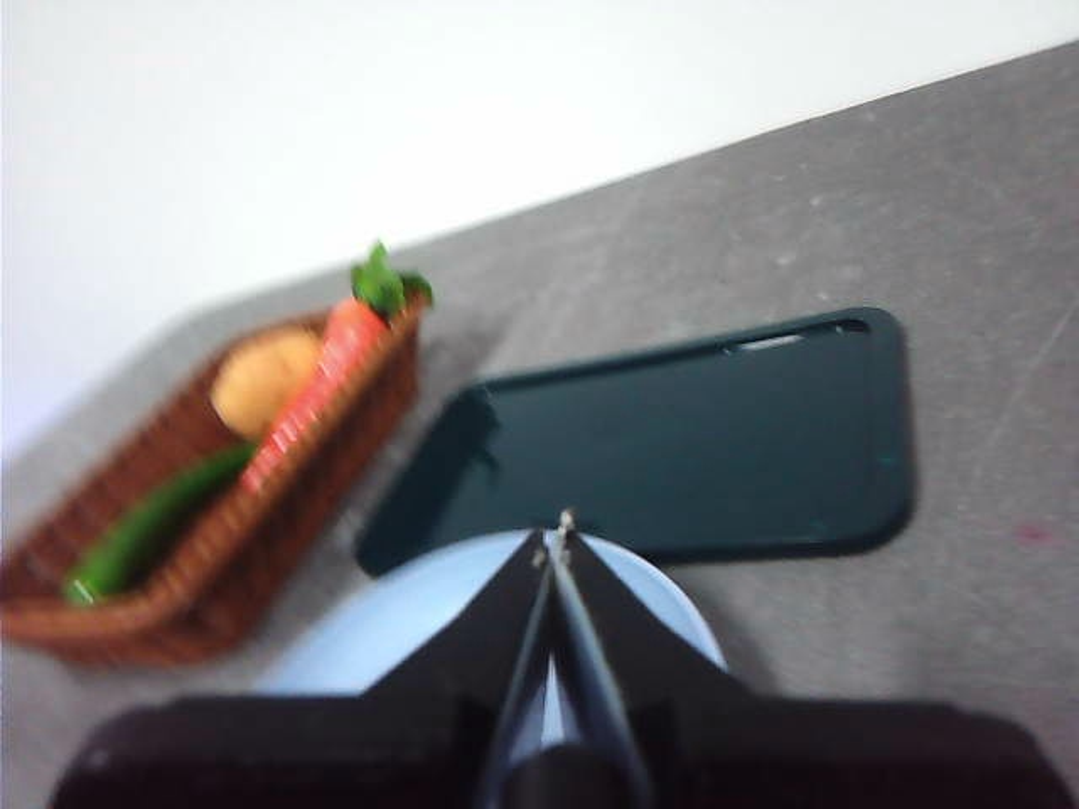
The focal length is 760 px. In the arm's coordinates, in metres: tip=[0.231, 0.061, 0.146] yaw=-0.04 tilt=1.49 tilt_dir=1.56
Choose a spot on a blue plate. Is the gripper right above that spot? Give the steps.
Blue plate: at (390, 632)
Going straight down, the gripper lands: below the picture
Error right in the picture ≈ -0.120 m
Error up in the picture ≈ 0.151 m
Picture right, in the arm's axes = (cos(yaw), sin(yaw)) = (cos(-0.04), sin(-0.04)) = (0.999, -0.040)
Picture up, in the arm's axes = (-sin(yaw), cos(yaw)) = (0.040, 0.999)
Move = error right × picture right + error up × picture up = -0.120 × (0.999, -0.040) + 0.151 × (0.040, 0.999) = (-0.114, 0.156) m
New position = tip + move = (0.231, 0.061) + (-0.114, 0.156) = (0.117, 0.217) m
Length of the move = √((-0.114)² + 0.156²) = 0.193 m
Lined up (within 0.02 m)? 0.193 ≥ 0.02, so no
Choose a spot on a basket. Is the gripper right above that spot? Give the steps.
Basket: at (187, 626)
Going straight down, the gripper lands: below the picture
Error right in the picture ≈ -0.206 m
Error up in the picture ≈ 0.161 m
Picture right, in the arm's axes = (cos(yaw), sin(yaw)) = (cos(-0.04), sin(-0.04)) = (0.999, -0.040)
Picture up, in the arm's axes = (-sin(yaw), cos(yaw)) = (0.040, 0.999)
Move = error right × picture right + error up × picture up = -0.206 × (0.999, -0.040) + 0.161 × (0.040, 0.999) = (-0.199, 0.169) m
New position = tip + move = (0.231, 0.061) + (-0.199, 0.169) = (0.032, 0.230) m
Length of the move = √((-0.199)² + 0.169²) = 0.261 m
Lined up (within 0.02 m)? 0.261 ≥ 0.02, so no
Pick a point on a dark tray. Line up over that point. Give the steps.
Dark tray: at (675, 439)
Going straight down, the gripper lands: below the picture
Error right in the picture ≈ 0.019 m
Error up in the picture ≈ 0.221 m
Picture right, in the arm's axes = (cos(yaw), sin(yaw)) = (cos(-0.04), sin(-0.04)) = (0.999, -0.040)
Picture up, in the arm's axes = (-sin(yaw), cos(yaw)) = (0.040, 0.999)
Move = error right × picture right + error up × picture up = 0.019 × (0.999, -0.040) + 0.221 × (0.040, 0.999) = (0.028, 0.220) m
New position = tip + move = (0.231, 0.061) + (0.028, 0.220) = (0.259, 0.281) m
Length of the move = √(0.028² + 0.220²) = 0.222 m
Lined up before moving (within 0.02 m)? 0.222 ≥ 0.02, so no
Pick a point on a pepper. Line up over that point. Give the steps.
Pepper: at (154, 521)
Going straight down, the gripper lands: below the picture
Error right in the picture ≈ -0.279 m
Error up in the picture ≈ 0.271 m
Picture right, in the arm's axes = (cos(yaw), sin(yaw)) = (cos(-0.04), sin(-0.04)) = (0.999, -0.040)
Picture up, in the arm's axes = (-sin(yaw), cos(yaw)) = (0.040, 0.999)
Move = error right × picture right + error up × picture up = -0.279 × (0.999, -0.040) + 0.271 × (0.040, 0.999) = (-0.268, 0.282) m
New position = tip + move = (0.231, 0.061) + (-0.268, 0.282) = (-0.037, 0.343) m
Length of the move = √((-0.268)² + 0.282²) = 0.389 m
Lined up before moving (within 0.02 m)? 0.389 ≥ 0.02, so no
